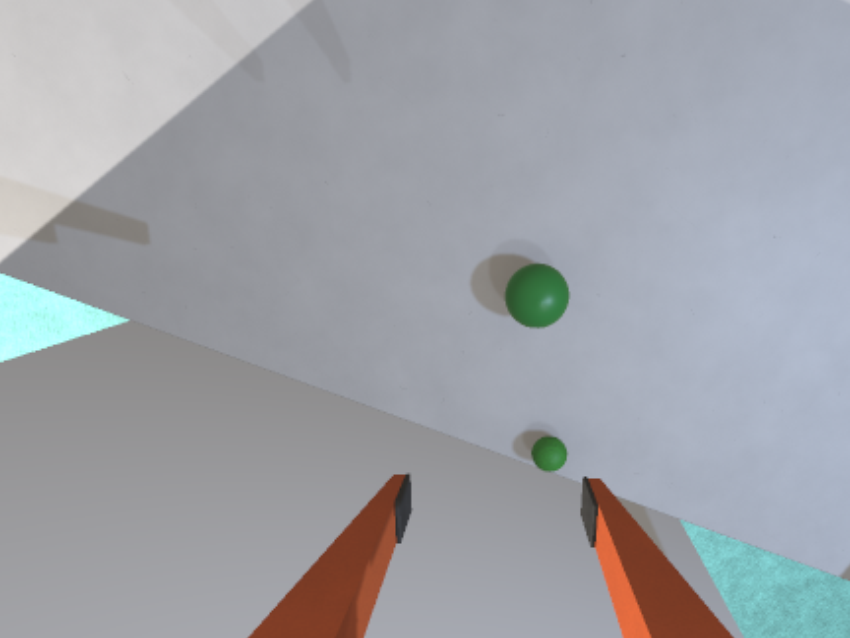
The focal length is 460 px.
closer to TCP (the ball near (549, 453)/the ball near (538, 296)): The ball near (538, 296)
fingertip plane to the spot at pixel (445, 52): 34.1 centimeters
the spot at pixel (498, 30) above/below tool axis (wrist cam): Up by 28.4 centimeters
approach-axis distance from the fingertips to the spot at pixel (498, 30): 33.9 centimeters
